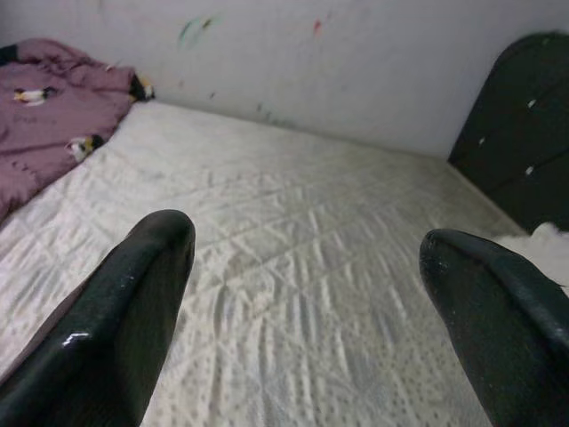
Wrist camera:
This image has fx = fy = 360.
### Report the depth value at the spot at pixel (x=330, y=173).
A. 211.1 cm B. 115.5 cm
B.

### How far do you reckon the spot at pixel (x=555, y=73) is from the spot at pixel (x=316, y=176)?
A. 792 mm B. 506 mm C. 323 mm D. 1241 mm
A.

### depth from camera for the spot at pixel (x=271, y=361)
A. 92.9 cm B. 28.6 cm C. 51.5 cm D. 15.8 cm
C.

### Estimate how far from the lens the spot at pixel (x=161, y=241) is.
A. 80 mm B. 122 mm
A.

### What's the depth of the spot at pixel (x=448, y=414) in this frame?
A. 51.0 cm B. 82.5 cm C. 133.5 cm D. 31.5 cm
A.

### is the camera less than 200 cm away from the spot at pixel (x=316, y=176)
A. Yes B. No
A.

